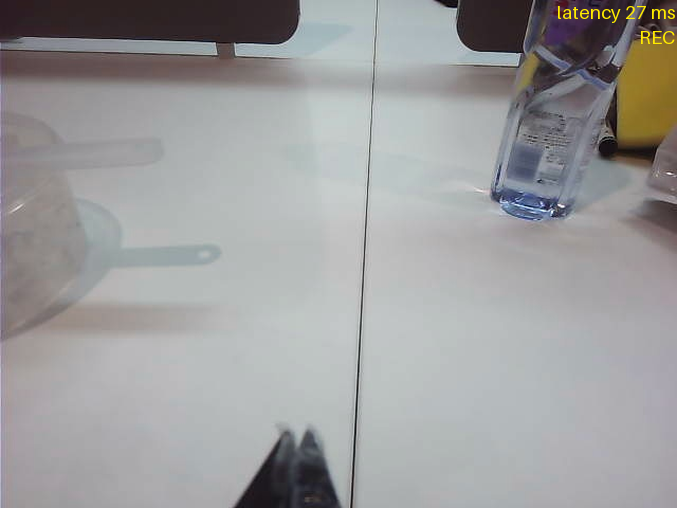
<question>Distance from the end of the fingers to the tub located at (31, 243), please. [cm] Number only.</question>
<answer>23.6</answer>
